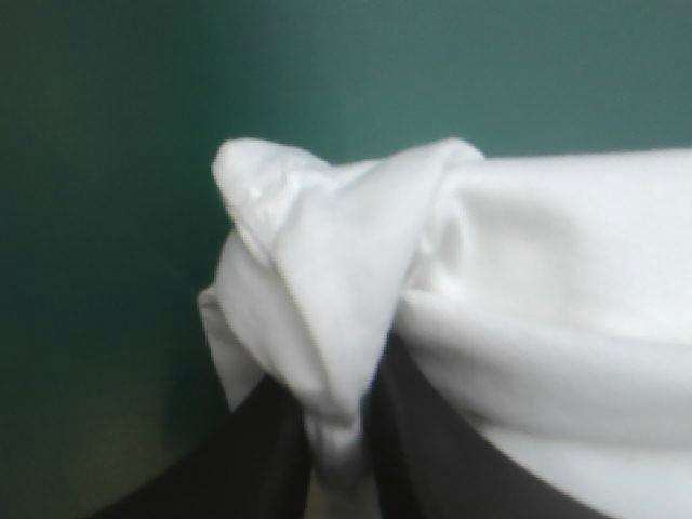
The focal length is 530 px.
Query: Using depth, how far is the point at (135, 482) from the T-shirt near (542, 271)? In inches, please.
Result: The point at (135, 482) and the T-shirt near (542, 271) are 4.3 inches apart.
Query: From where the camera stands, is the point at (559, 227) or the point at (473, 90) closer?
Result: Of the two, the point at (559, 227) and the point at (473, 90), the one nearest the camera is the point at (559, 227).
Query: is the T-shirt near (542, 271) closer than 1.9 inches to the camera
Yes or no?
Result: no
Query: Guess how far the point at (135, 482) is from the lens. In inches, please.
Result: The point at (135, 482) has a depth from the camera of 5.2 inches.
